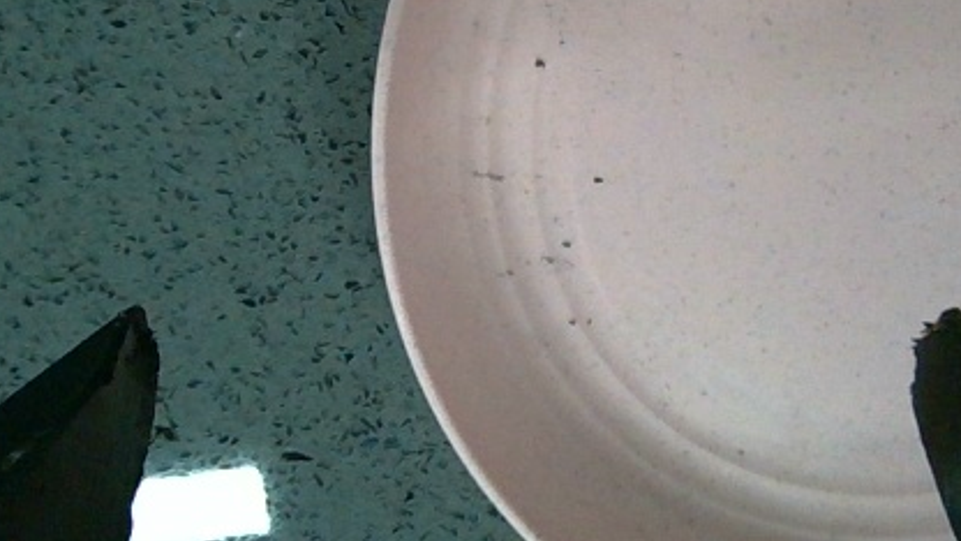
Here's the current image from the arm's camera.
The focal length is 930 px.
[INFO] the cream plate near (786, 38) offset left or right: right: 5.9 cm
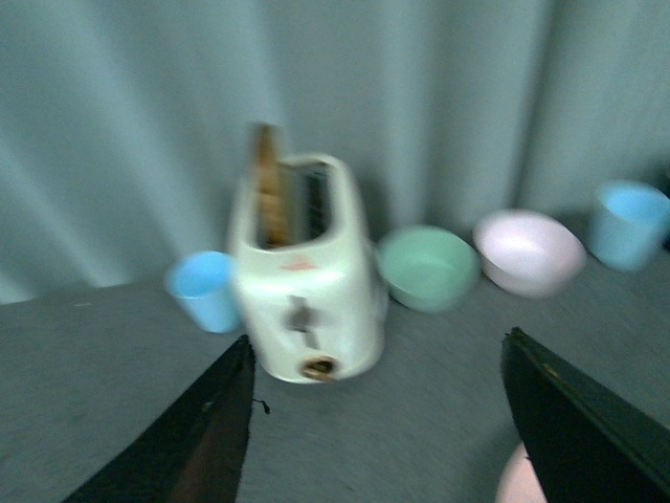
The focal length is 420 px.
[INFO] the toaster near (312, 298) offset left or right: left: 2.8 cm
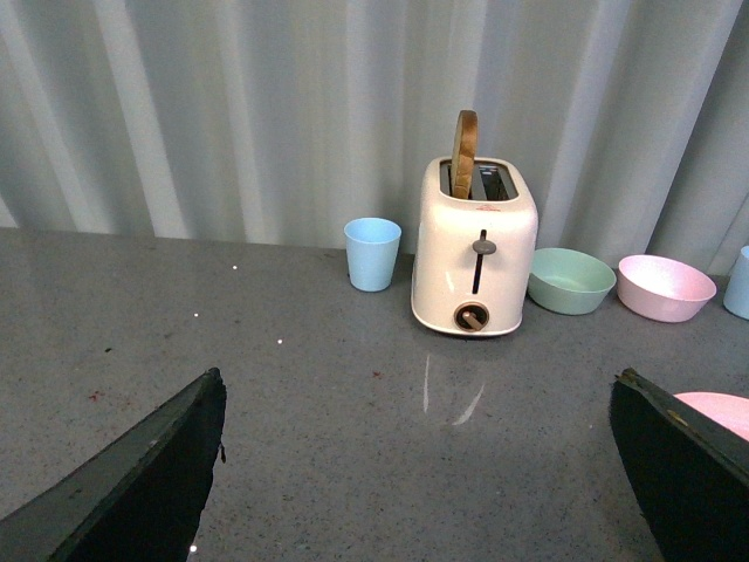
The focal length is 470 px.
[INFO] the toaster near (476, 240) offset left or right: right: 9.7 cm
